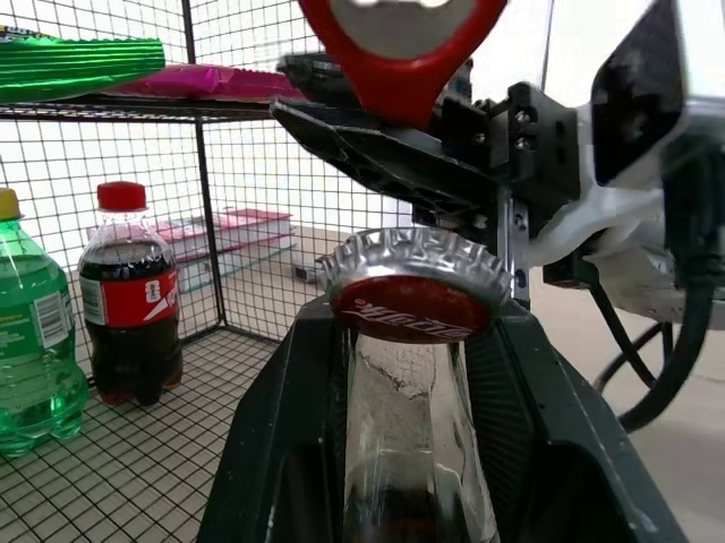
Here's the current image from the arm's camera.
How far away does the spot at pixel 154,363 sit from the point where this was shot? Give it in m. 0.318 m
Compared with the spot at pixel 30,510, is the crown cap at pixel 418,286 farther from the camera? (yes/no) no
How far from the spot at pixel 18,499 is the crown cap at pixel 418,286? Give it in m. 0.297 m
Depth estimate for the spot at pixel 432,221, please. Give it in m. 0.165 m
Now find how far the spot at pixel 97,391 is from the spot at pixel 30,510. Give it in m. 0.113 m
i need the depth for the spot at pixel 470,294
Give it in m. 0.062 m
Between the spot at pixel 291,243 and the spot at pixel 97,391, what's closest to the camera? the spot at pixel 97,391
